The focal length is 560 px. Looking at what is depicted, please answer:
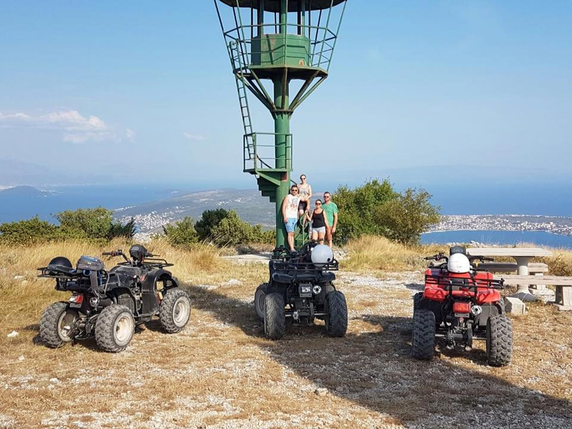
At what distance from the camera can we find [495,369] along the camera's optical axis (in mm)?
6883

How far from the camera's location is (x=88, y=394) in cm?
589

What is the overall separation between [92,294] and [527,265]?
28.8ft

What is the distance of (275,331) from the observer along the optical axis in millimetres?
8164

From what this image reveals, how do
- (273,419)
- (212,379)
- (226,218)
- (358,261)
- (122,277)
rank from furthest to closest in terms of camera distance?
(226,218) > (358,261) > (122,277) > (212,379) > (273,419)

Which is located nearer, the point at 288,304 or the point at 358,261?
the point at 288,304

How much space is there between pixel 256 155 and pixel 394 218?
7790mm

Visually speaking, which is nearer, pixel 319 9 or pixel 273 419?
pixel 273 419

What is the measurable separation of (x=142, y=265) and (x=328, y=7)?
1205 cm

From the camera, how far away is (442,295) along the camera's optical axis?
715 cm

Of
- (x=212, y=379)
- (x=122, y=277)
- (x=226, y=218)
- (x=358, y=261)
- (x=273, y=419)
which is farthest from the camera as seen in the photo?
(x=226, y=218)

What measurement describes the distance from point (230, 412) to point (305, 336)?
10.3 feet

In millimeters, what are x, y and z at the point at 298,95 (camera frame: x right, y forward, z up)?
(395, 17297, 3669)

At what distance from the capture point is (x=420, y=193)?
75.0 ft

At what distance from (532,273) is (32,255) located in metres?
12.0

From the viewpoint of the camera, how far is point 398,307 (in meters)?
10.6

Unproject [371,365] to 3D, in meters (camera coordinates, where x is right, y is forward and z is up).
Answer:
(1.08, 7.05, -1.90)

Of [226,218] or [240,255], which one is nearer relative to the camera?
[240,255]

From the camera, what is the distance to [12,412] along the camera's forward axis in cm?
540

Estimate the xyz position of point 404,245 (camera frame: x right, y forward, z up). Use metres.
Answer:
(4.48, 21.23, -1.16)

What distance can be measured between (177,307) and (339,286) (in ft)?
16.1

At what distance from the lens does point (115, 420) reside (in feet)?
17.1

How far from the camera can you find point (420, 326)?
7070 millimetres
